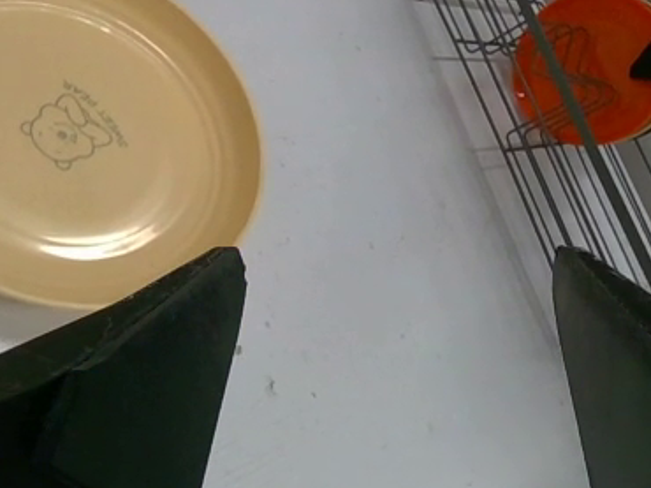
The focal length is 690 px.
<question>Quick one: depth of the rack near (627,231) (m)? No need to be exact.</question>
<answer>0.48 metres, roughly.</answer>
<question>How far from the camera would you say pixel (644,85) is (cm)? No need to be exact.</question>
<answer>59 centimetres.</answer>
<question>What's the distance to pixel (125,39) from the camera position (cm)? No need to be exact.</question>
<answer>Looks like 40 centimetres.</answer>
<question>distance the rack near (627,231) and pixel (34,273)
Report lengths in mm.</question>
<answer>Roughly 379 millimetres.</answer>
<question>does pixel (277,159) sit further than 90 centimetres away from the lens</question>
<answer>no</answer>
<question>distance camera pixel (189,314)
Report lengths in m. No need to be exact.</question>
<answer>0.12 metres or so.</answer>
